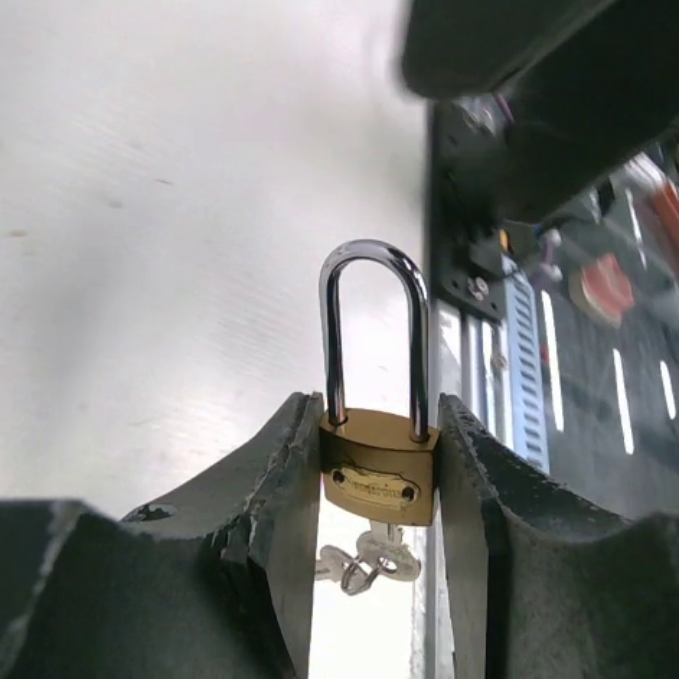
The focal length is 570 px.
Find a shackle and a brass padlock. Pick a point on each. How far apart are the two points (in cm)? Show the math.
Shackle: pixel (361, 250), depth ≈ 11.1 cm
Brass padlock: pixel (376, 454), depth ≈ 12.2 cm
Offset in the image plane ≈ 4.2 cm
Depth offset = 12.2 - 11.1 = 1.1 cm
Total distance = sqrt(offset in the image plane^2 + depth offset^2) = sqrt(4.2^2 + 1.1^2) = 4.3 cm
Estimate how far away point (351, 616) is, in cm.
25.5
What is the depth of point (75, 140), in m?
0.247
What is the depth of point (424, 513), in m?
0.126
